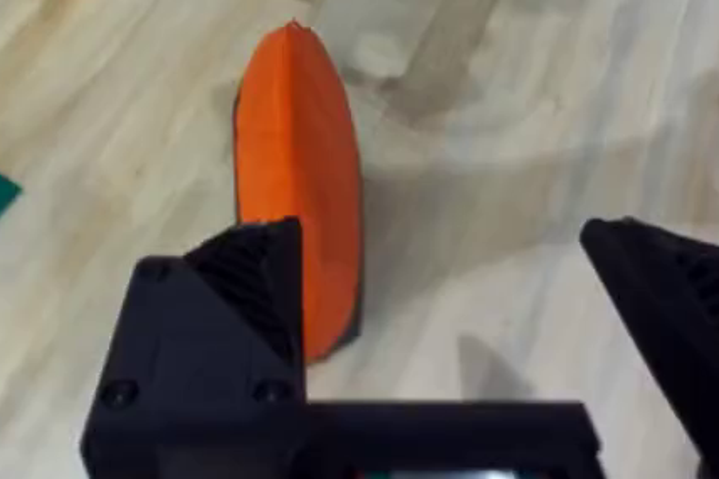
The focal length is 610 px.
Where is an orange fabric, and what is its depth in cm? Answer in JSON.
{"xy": [298, 155], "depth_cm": 35.8}
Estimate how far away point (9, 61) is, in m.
0.511
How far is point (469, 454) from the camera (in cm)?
8.4
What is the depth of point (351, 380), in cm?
39.0
